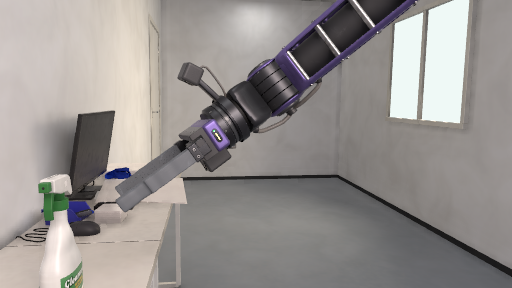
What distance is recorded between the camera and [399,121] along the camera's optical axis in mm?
3803

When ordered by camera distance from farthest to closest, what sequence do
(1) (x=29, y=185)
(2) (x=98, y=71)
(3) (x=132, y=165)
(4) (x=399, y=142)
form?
(4) (x=399, y=142)
(3) (x=132, y=165)
(2) (x=98, y=71)
(1) (x=29, y=185)

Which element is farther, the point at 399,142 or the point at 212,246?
the point at 399,142

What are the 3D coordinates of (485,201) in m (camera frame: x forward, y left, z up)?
(2.712, -1.692, -0.424)

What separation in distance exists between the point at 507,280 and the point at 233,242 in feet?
6.363

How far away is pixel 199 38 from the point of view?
513.9 centimetres

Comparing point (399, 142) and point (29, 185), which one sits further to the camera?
point (399, 142)

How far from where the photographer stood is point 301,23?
5320 millimetres

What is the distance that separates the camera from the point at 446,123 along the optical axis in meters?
3.072

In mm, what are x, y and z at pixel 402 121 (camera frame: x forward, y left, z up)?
(3746, -1492, 229)

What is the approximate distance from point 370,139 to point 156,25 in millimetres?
2953

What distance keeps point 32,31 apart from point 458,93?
2957 millimetres

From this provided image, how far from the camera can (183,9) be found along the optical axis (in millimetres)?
5064

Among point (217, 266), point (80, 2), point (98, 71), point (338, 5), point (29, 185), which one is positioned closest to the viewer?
point (338, 5)

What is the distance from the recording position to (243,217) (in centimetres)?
367.4

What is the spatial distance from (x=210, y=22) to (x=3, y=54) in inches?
171.39

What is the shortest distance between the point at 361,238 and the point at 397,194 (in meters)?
1.033

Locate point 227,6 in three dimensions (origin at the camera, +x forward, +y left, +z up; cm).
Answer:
(514.3, 39.8, 192.2)

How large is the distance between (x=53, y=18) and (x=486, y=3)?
2.833 m

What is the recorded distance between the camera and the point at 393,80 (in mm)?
3982

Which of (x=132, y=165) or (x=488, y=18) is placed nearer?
(x=132, y=165)

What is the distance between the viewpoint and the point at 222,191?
4719 mm

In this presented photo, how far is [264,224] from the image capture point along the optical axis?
3473 mm
